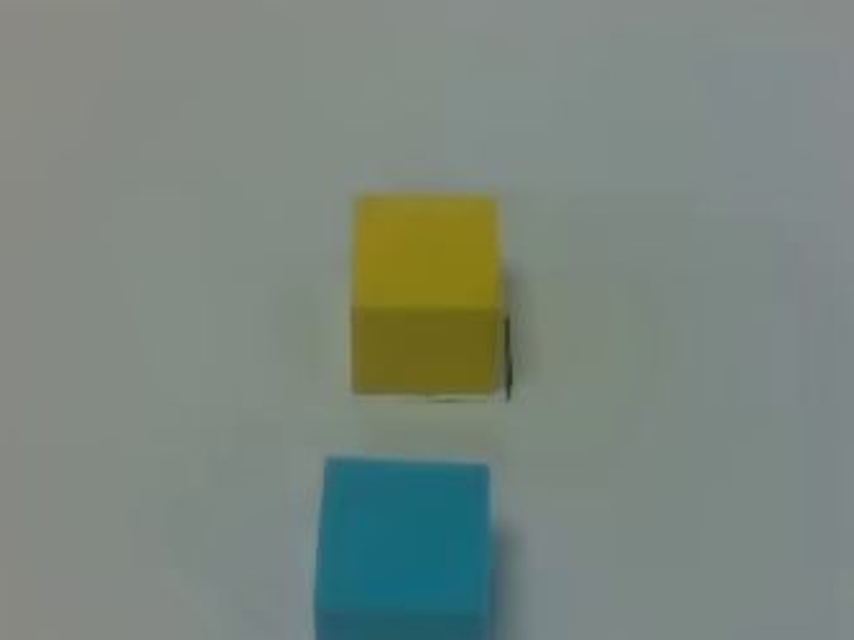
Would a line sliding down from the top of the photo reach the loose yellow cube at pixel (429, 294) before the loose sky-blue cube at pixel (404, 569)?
Yes
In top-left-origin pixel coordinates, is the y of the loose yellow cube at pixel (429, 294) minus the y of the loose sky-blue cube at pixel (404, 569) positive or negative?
Negative
